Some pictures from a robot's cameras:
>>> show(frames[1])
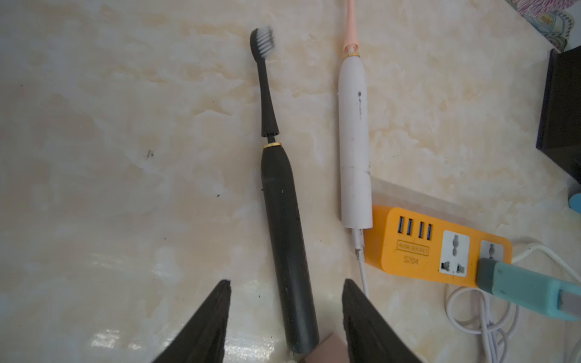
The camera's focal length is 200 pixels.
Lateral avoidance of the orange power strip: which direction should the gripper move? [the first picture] left
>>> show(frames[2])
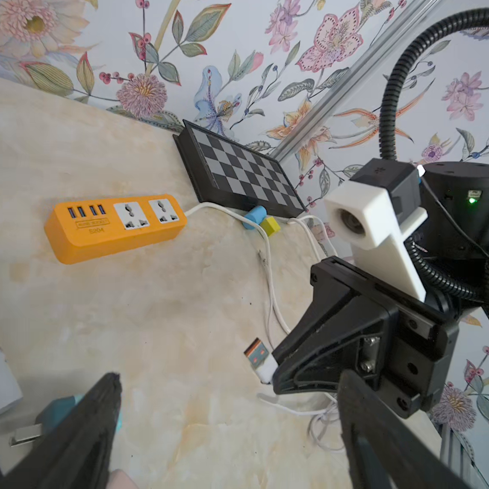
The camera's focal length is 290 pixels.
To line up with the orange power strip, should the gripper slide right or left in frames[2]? left
